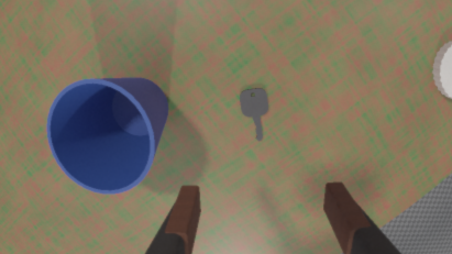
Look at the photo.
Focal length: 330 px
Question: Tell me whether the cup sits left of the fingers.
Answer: yep

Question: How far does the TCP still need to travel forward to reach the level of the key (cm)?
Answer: 14.9

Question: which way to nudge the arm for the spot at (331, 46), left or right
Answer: right

